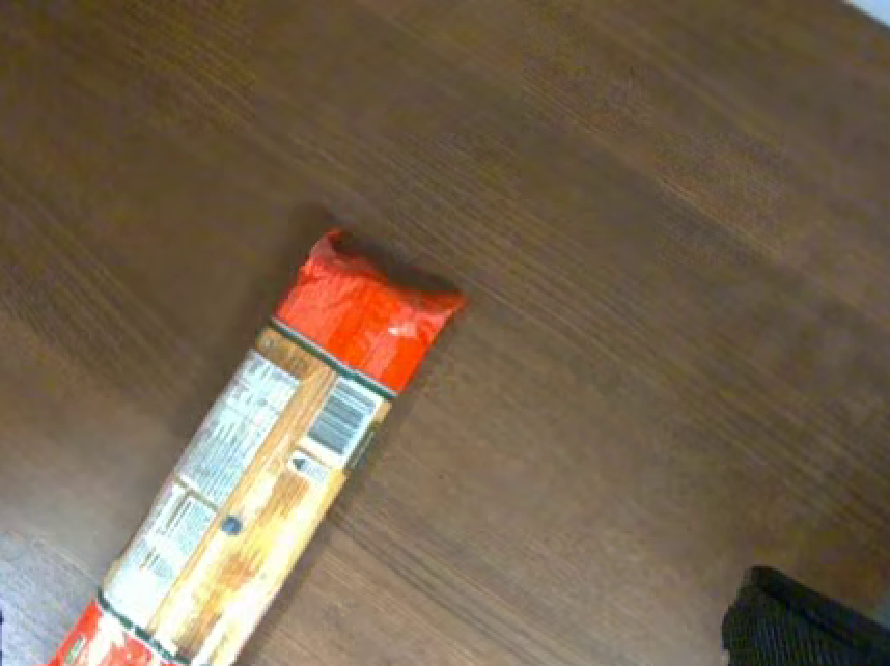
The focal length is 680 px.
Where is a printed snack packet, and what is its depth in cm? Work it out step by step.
Position in the image: (274, 449)
Endpoints: (185, 452), (312, 534)
Span in the image = sqrt((312 - 185)^2 + (534 - 452)^2) = 151 px
Real span ≈ 8.3 cm
Depth = focal length * real span / span in the image = 680 * 8.3 / 151 = 37.4 cm
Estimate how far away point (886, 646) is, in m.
0.071
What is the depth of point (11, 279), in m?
0.414
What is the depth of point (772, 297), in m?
0.378
